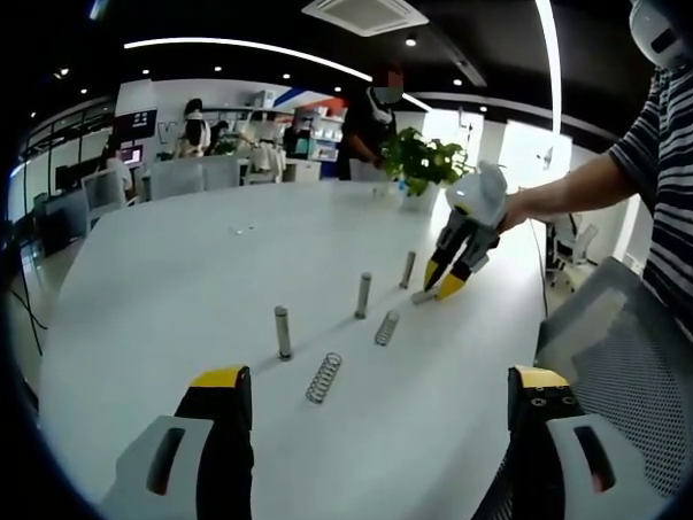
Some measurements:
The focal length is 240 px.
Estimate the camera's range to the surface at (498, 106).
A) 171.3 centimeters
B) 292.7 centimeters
B
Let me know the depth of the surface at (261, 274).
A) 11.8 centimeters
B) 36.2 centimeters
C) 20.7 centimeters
B
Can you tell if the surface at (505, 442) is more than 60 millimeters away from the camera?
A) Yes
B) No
A
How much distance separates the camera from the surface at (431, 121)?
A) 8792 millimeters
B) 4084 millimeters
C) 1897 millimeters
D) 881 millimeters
B
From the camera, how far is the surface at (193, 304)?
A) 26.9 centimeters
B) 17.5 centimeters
A
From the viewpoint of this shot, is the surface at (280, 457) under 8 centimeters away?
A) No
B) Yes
A
